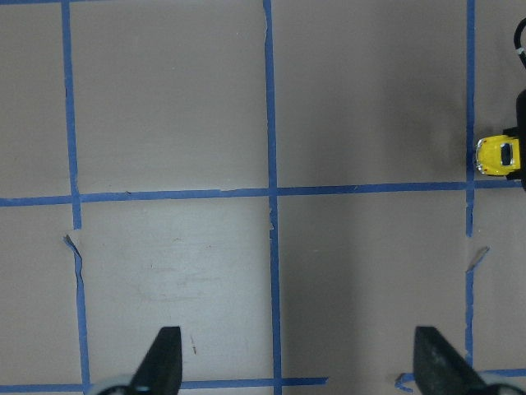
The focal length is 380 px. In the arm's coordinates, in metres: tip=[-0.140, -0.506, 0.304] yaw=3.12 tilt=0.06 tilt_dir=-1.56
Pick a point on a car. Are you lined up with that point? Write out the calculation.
Car: pixel (497, 155)
Going straight down, the gripper lands at: (276, 233)
Offset right in the picture ≈ 0.245 m
Offset up in the picture ≈ 0.089 m
Picture right, in the arm's axes = (cos(yaw), sin(yaw)) = (cos(3.12), sin(3.12)) = (-1.000, 0.022)
Picture up, in the arm's axes = (-sin(yaw), cos(yaw)) = (-0.022, -1.000)
Move = offset right × picture right + offset up × picture up = 0.245 × (-1.000, 0.022) + 0.089 × (-0.022, -1.000) = (-0.247, -0.084) m
Goal = tip + move = (-0.140, -0.506) + (-0.247, -0.084) = (-0.387, -0.590) m
Length of the move = √((-0.247)² + (-0.084)²) = 0.261 m
Lined up (within 0.02 m)? 0.261 ≥ 0.02, so no
